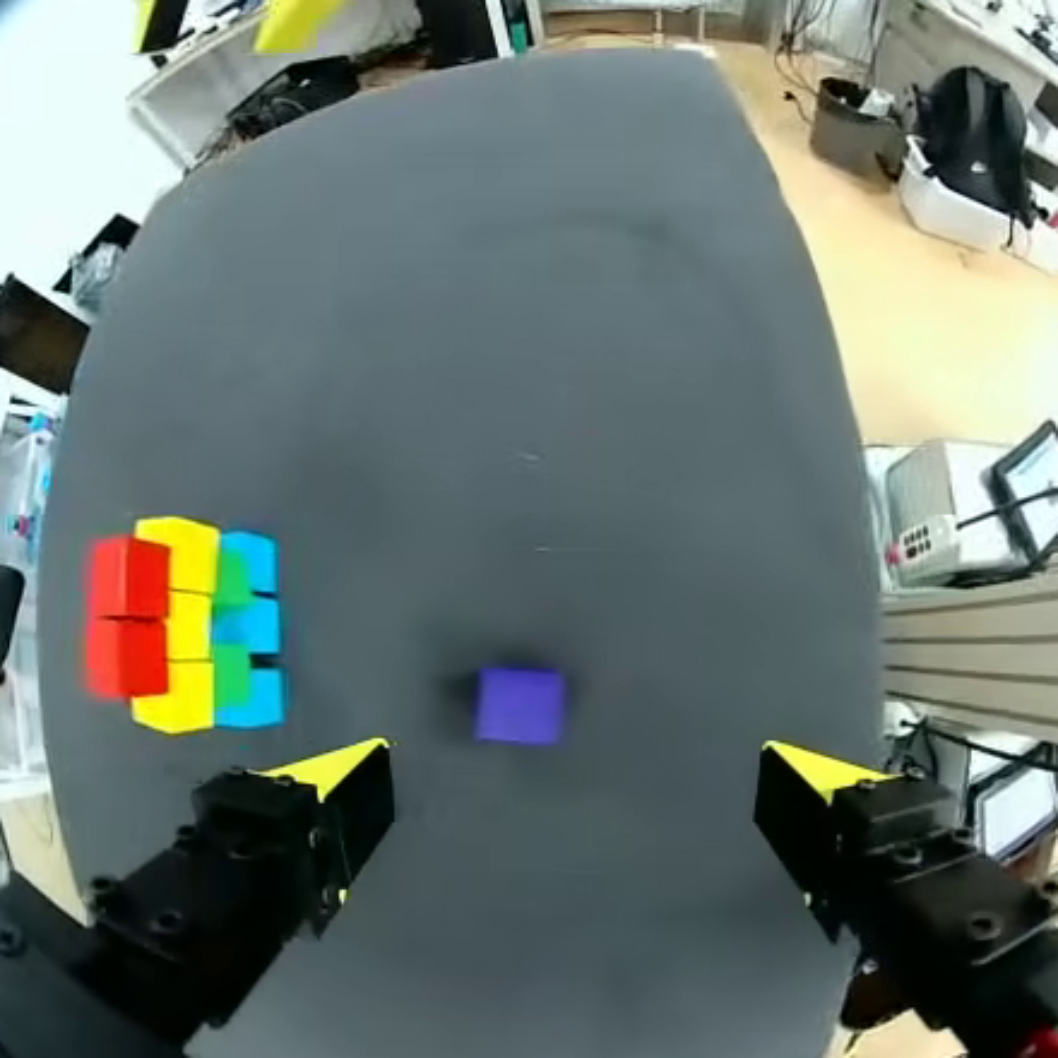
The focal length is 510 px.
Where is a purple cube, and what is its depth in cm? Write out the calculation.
Pixel: (520, 705)
Edges: (477, 704), (563, 708)
Size in pixels = √((563 − 477)² + (708 − 704)²) = 86 px
Real size ≈ 3.6 cm
Depth = focal length × real size ÷ size in pixels = 510 × 3.6 ÷ 86 = 21.3 cm
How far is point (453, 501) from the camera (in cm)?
24.6
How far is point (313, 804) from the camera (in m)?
0.067
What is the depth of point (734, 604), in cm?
22.6
